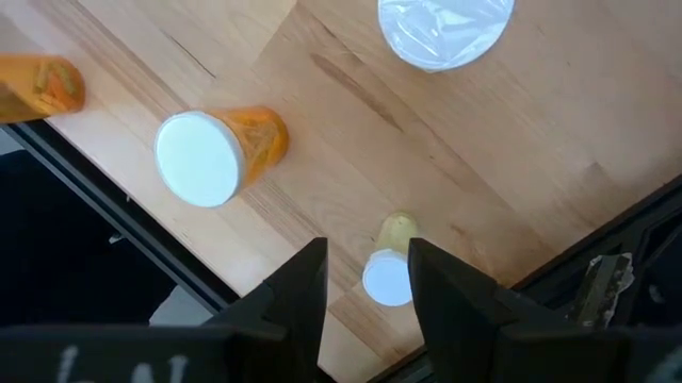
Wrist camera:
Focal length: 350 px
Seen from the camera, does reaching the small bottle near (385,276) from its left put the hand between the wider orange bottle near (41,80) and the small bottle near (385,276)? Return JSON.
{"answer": "yes"}
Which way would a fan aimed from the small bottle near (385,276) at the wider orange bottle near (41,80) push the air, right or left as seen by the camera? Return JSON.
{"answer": "left"}
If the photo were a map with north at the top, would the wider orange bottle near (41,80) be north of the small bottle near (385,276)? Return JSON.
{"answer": "yes"}
